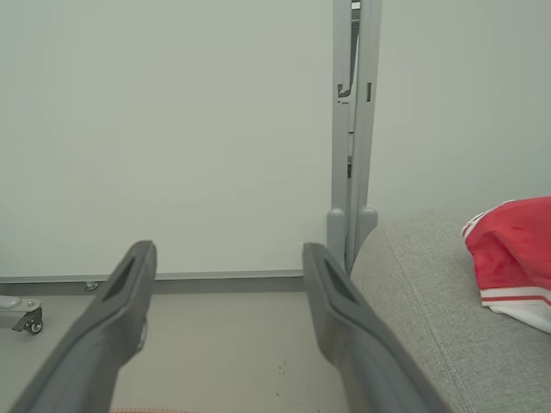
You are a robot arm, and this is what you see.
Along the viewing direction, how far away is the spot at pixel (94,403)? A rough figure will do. 6 cm
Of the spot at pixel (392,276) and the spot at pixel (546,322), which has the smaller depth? the spot at pixel (546,322)
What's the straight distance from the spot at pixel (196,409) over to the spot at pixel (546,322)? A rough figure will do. 55 cm
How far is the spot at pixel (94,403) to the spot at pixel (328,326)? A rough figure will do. 5 cm
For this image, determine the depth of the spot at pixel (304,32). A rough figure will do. 72 cm
